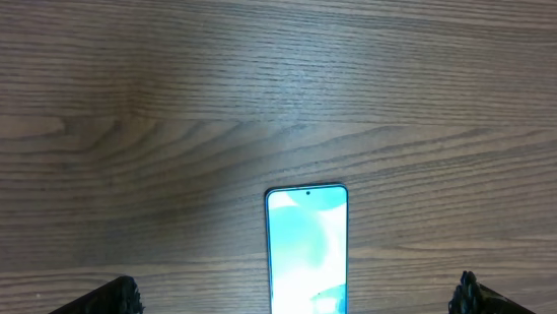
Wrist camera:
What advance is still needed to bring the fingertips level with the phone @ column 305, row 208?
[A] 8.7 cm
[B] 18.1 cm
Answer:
[B]
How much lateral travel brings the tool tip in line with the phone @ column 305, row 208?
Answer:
0.4 cm to the right.
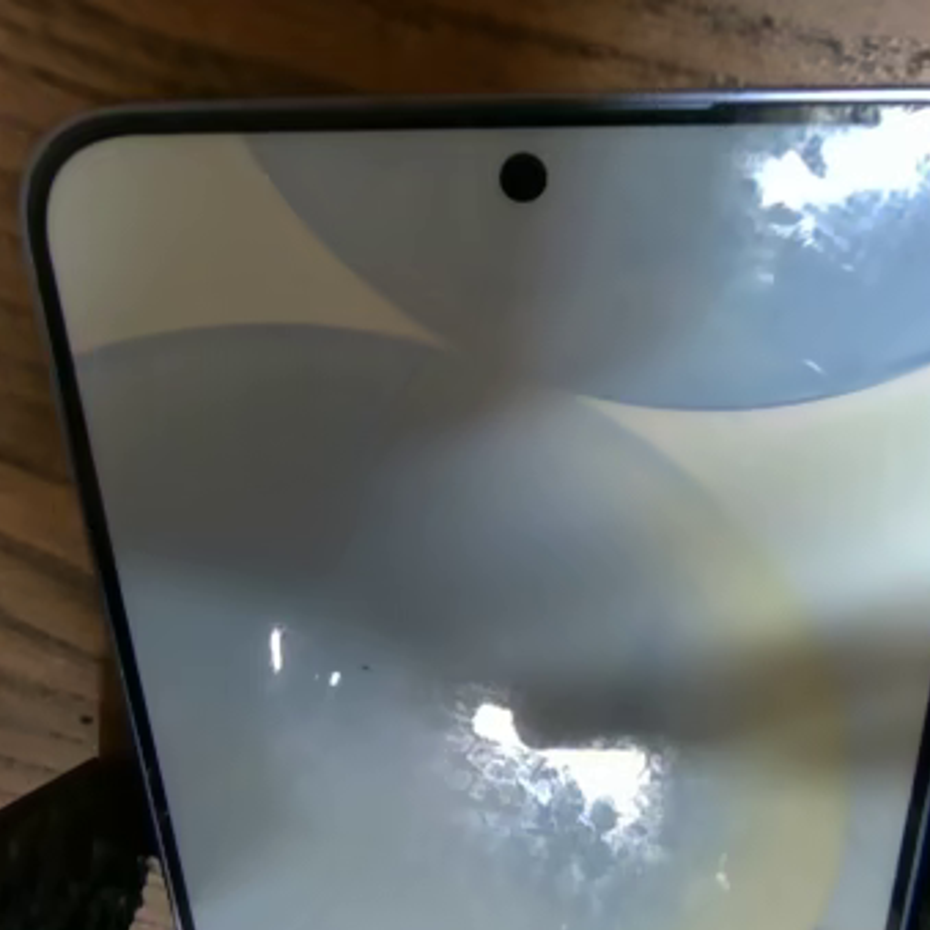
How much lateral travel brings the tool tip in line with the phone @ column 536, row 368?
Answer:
0.1 cm to the right.
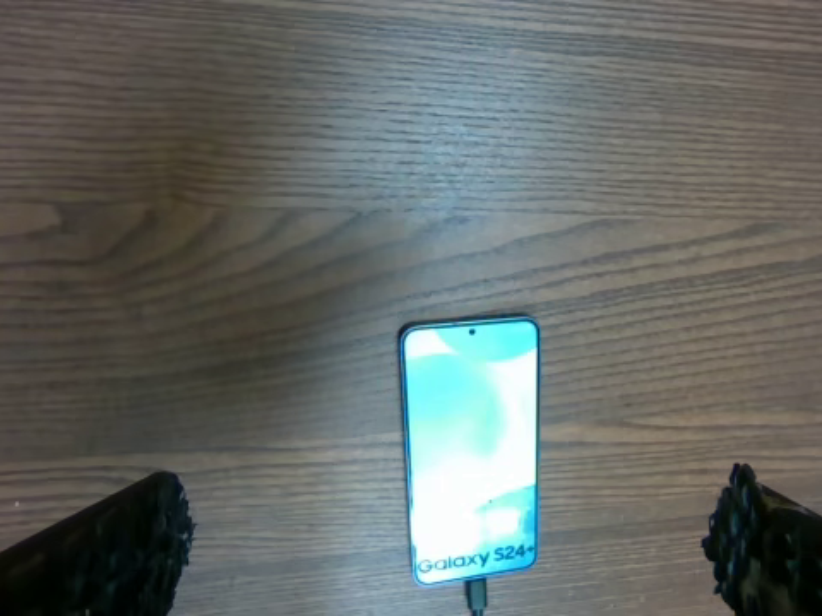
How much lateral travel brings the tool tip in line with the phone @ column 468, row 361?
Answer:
0.4 cm to the right.
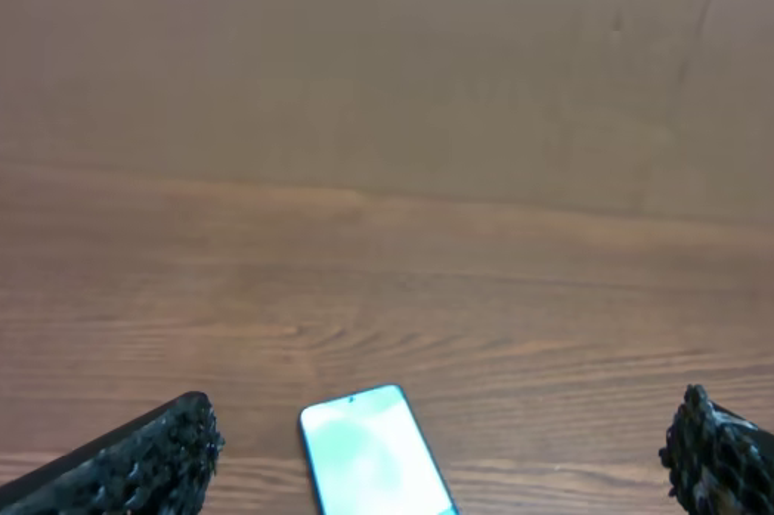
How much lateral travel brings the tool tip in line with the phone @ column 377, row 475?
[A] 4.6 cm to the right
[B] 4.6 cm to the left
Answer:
[B]
